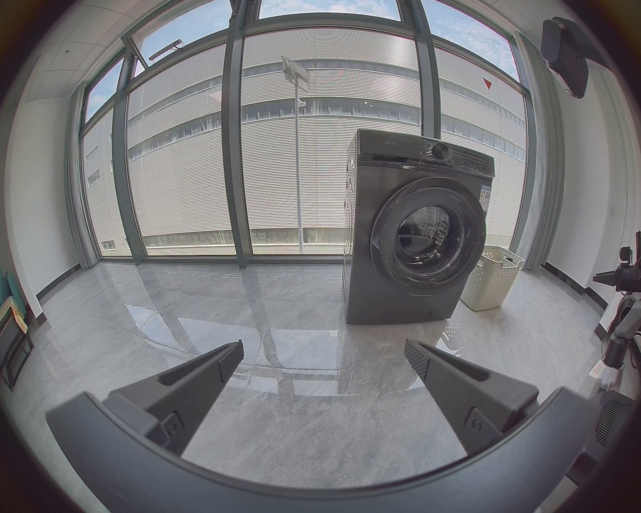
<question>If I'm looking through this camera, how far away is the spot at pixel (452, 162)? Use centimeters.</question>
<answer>47.1 cm.</answer>
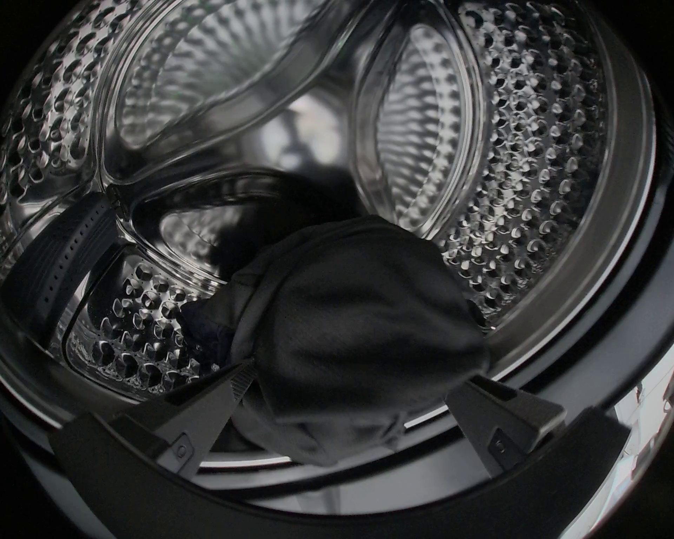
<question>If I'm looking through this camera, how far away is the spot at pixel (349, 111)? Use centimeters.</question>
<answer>13.3 cm.</answer>
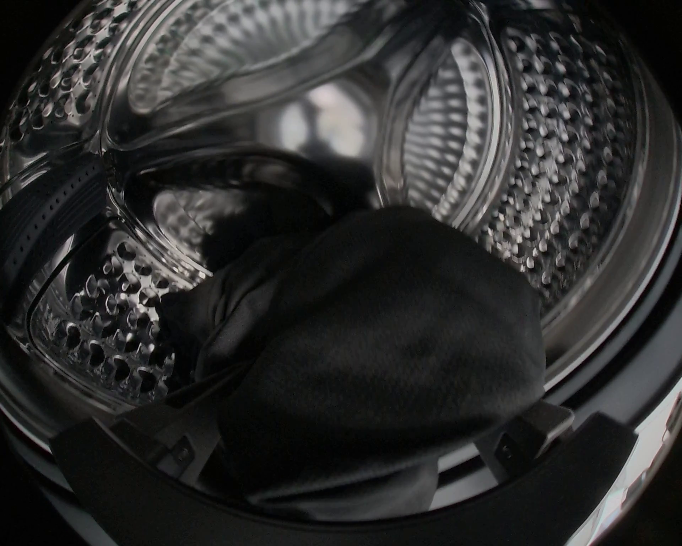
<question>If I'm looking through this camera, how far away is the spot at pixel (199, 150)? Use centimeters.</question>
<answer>11.7 cm.</answer>
